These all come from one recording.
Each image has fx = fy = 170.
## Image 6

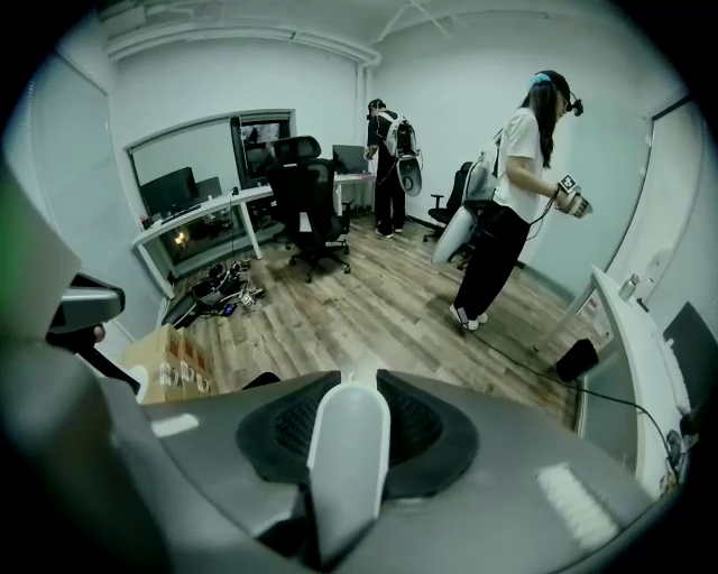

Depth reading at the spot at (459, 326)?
117.1 cm
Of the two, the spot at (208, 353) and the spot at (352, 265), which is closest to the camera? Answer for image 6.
the spot at (208, 353)
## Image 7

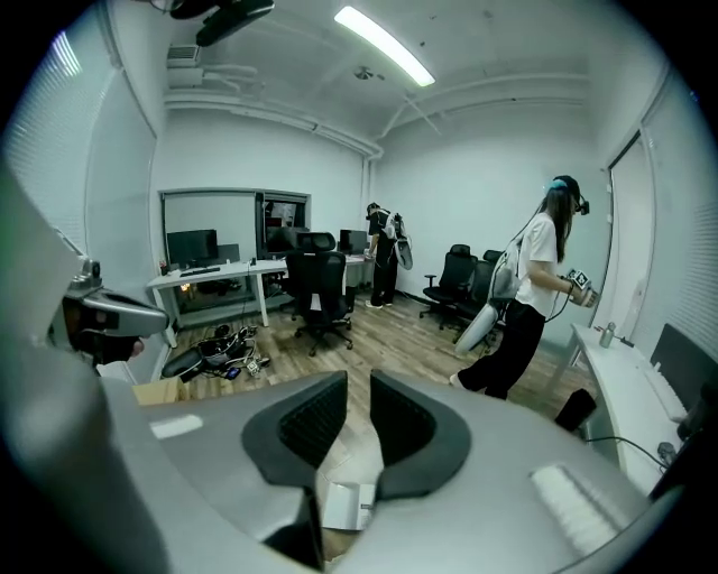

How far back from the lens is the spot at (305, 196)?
260.1 cm
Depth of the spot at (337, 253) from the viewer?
128.2 cm
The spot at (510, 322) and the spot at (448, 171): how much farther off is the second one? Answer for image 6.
81.0 cm
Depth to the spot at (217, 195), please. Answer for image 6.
161.1 cm
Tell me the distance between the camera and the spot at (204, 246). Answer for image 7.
162.6 cm
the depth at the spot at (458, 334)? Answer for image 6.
112.0 cm
